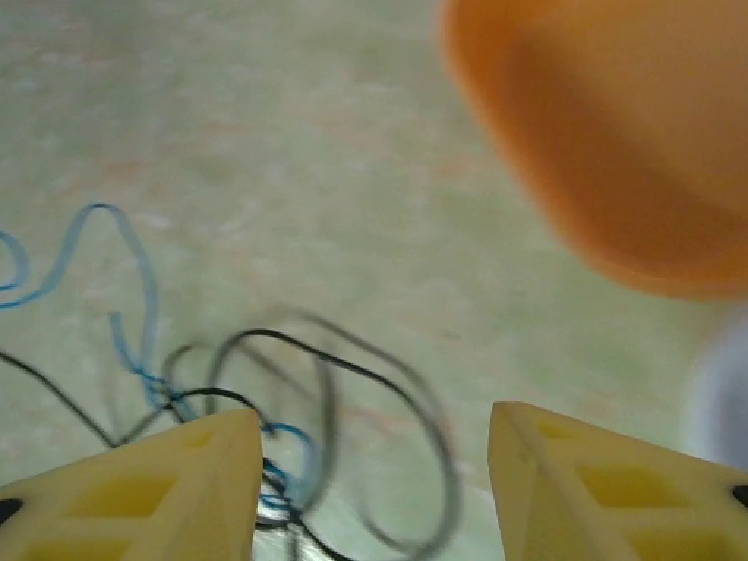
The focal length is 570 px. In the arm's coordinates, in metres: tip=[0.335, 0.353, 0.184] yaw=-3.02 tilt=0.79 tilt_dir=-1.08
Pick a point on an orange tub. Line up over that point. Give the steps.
Orange tub: pixel (634, 27)
Where the gripper would land: (509, 400)
Error right in the image ≈ 0.071 m
Error up in the image ≈ 0.160 m
Image right, in the arm's axes = (cos(yaw), sin(yaw)) = (cos(-3.02), sin(-3.02)) = (-0.993, -0.121)
Image up, in the arm's axes = (-sin(yaw), cos(yaw)) = (0.121, -0.993)
Move = error right × image right + error up × image up = 0.071 × (-0.993, -0.121) + 0.160 × (0.121, -0.993) = (-0.051, -0.167) m
New position = tip + move = (0.335, 0.353) + (-0.051, -0.167) = (0.284, 0.186) m
Distance to move = √((-0.051)² + (-0.167)²) = 0.175 m
Already lined up (within 0.02 m)? 0.175 ≥ 0.02, so no
